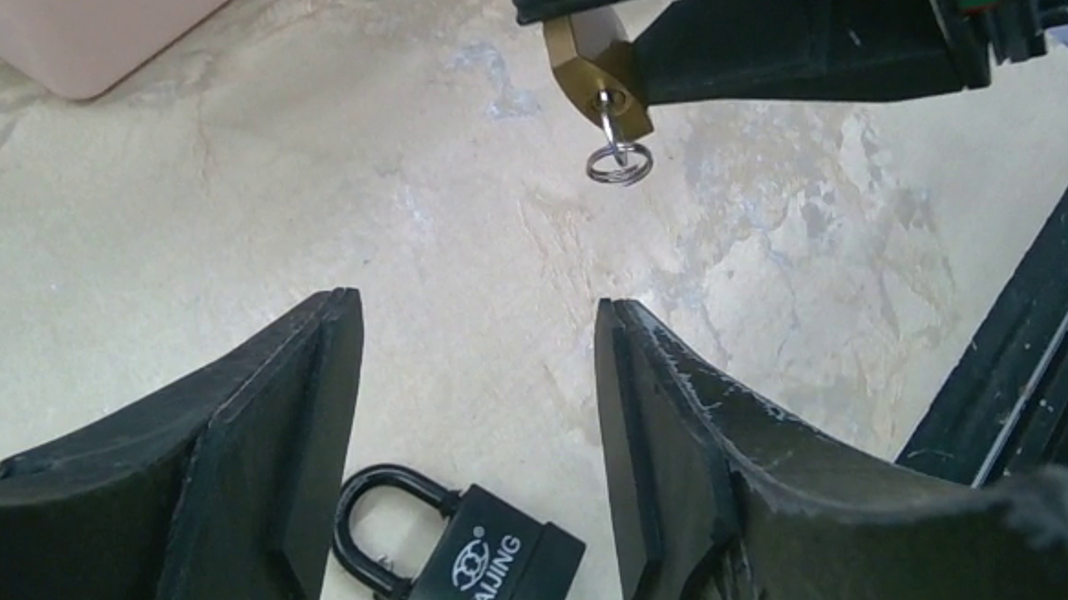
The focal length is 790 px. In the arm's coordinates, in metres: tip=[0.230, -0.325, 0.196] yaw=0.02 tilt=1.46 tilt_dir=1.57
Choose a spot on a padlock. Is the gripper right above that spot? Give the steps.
Padlock: pixel (498, 571)
Going straight down, the gripper lands at: (411, 522)
Offset right in the picture ≈ 0.030 m
Offset up in the picture ≈ -0.020 m
Picture right, in the arm's axes = (cos(yaw), sin(yaw)) = (cos(0.02), sin(0.02)) = (1.000, 0.020)
Picture up, in the arm's axes = (-sin(yaw), cos(yaw)) = (-0.020, 1.000)
Move = offset right * picture right + offset up * picture up = 0.030 * (1.000, 0.020) + (-0.020) * (-0.020, 1.000) = (0.030, -0.019) m
Target = tip + move = (0.230, -0.325) + (0.030, -0.019) = (0.260, -0.344) m
Length of the move = sqrt(0.030^2 + (-0.019)^2) = 0.036 m
Lined up (within 0.02 m)? 0.036 >= 0.02, so no
